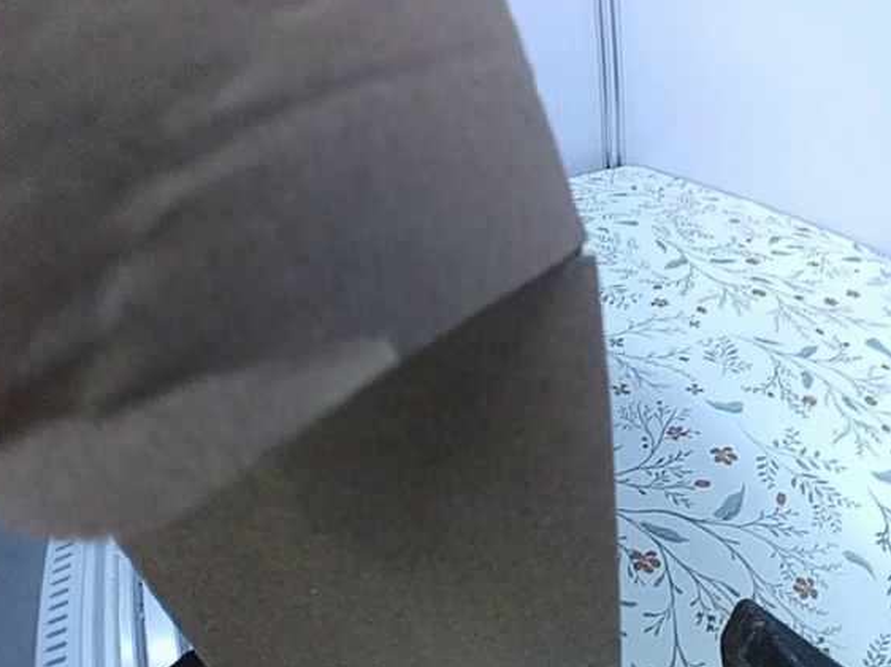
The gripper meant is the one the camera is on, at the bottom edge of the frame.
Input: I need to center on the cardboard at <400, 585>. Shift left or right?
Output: left
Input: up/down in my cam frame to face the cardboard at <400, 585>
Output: up
